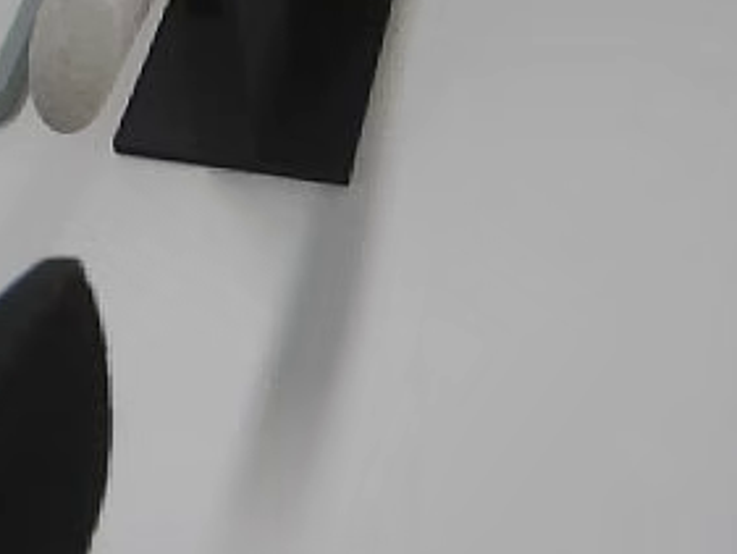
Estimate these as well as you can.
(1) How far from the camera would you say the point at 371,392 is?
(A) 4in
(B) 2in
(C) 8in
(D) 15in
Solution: D
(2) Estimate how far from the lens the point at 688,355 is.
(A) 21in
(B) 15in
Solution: B
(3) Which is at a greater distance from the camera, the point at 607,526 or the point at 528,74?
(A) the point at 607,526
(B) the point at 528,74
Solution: B
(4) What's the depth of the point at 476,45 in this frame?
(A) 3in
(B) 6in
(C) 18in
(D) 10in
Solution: C
